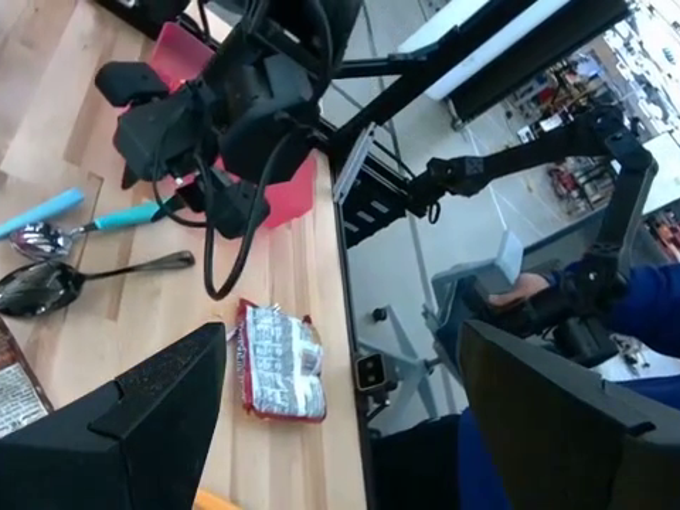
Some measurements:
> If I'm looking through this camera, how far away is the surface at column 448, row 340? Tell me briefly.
The distance from the camera to the surface at column 448, row 340 is 65.2 in.
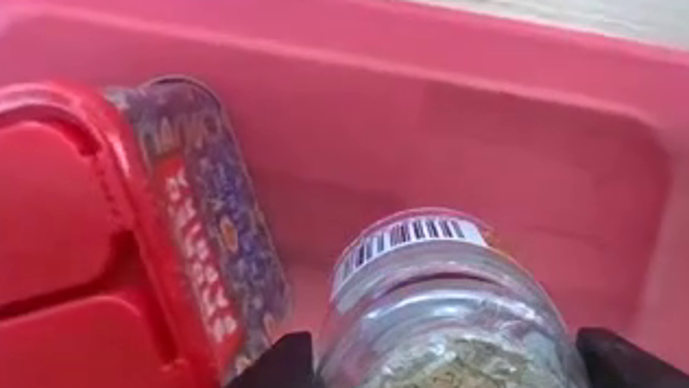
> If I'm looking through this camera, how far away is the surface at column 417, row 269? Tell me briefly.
The distance from the camera to the surface at column 417, row 269 is 4.1 in.
